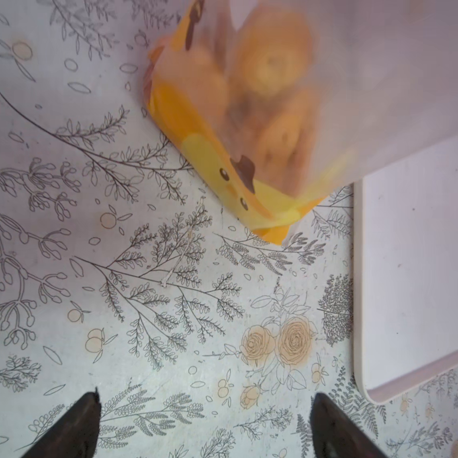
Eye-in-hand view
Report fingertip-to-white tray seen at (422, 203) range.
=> 13.0 inches
